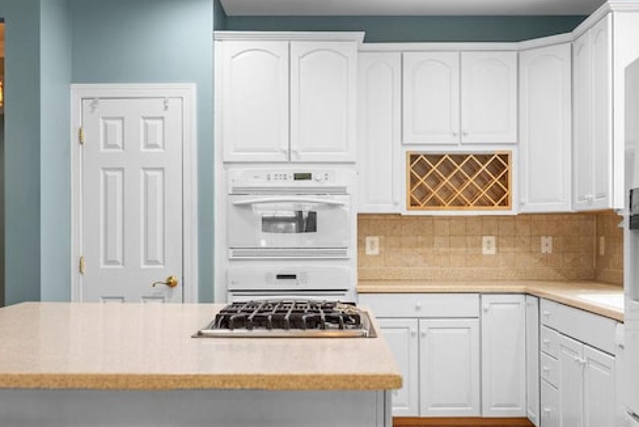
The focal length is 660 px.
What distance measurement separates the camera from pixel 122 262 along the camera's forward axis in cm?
390

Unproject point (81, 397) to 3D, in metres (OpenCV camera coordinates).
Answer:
(-0.59, 0.46, 1.66)

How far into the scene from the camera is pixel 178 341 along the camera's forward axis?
6.00 feet

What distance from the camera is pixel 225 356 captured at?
1.62 m

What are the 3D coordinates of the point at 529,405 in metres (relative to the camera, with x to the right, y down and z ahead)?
(1.25, 1.14, 3.87)

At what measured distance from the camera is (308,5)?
429 centimetres

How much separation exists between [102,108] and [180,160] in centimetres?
55

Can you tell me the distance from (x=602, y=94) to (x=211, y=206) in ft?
7.50

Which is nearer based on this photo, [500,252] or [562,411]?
[562,411]

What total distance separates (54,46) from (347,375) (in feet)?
9.83

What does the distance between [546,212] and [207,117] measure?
86.5 inches

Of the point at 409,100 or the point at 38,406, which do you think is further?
the point at 409,100

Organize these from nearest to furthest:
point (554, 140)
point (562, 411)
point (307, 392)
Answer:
1. point (307, 392)
2. point (562, 411)
3. point (554, 140)

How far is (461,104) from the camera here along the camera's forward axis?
4168 mm

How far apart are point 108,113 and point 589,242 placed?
325cm

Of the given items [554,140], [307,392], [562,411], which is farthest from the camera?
[554,140]

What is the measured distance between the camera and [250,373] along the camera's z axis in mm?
1442

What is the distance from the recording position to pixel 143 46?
153 inches

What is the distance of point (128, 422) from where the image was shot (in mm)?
1658

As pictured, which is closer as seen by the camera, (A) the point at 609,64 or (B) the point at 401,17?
(A) the point at 609,64

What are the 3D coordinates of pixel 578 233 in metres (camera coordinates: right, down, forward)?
(1.78, 0.14, 4.46)

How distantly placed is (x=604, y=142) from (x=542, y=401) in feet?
4.91

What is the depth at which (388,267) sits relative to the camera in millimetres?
4514
